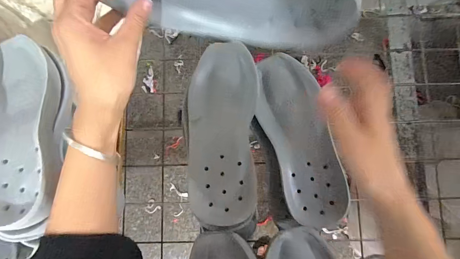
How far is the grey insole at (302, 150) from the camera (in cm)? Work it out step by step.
Opposite edges: (272, 54), (321, 228)
Actual span ≈ 28.3 cm
Span in pixels = √((321 - 272)² + (228 - 54)²) = 181 px
Focal length ≈ 280 px
Distance from the camera = focal length · actual span / span in pixels = 280 · 28.3 / 181 = 43.8 cm
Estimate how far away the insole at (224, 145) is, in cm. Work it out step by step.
Opposite edges: (221, 43), (219, 226)
Actual span ≈ 27.5 cm
Span in pixels = √((221 - 219)² + (226 - 43)²) = 183 px
Distance from the camera = focal length · actual span / span in pixels = 280 · 27.5 / 183 = 42.1 cm
